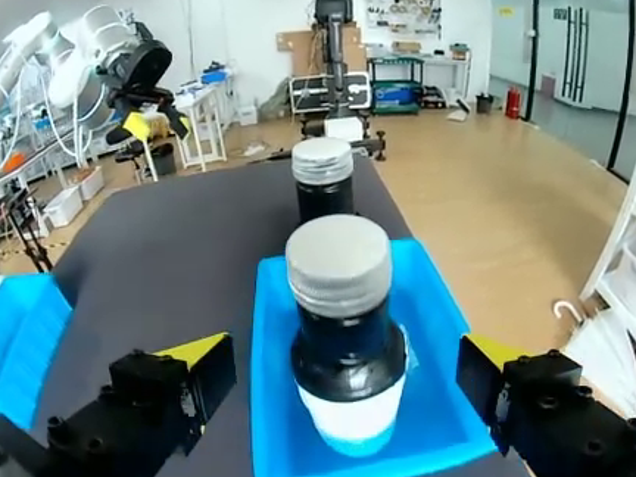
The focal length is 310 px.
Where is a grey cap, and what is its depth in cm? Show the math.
Position in the image: (339, 253)
Edge pixels: (287, 266), (390, 266)
Size in pixels = 390 − 287 = 103 px
Real size ≈ 3.8 cm
Distance = focal length × real size ÷ size in pixels = 310 × 3.8 ÷ 103 = 11.4 cm
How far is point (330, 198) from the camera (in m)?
0.20
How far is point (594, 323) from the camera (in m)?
0.96
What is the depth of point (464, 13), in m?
3.56
